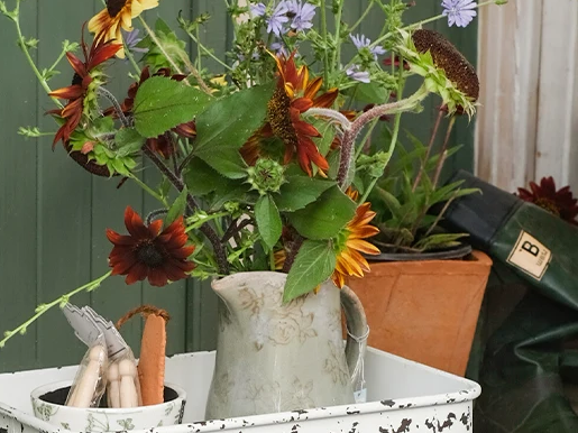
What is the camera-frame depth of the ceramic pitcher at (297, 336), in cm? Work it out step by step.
Opposite edges: (217, 344), (367, 344)
Real size across the line of sight ≈ 16.4 cm
Size in the image = 367 - 217 = 150 px
Focal length ≈ 3720 px
Depth = focal length · real size / size in the image = 3720 · 16.4 / 150 = 406.7 cm
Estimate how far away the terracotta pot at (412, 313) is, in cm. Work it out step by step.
Opposite edges: (349, 283), (486, 283)
Real size across the line of sight ≈ 17.3 cm
Size in the image = 486 - 349 = 137 px
Depth = focal length · real size / size in the image = 3720 · 17.3 / 137 = 469.8 cm
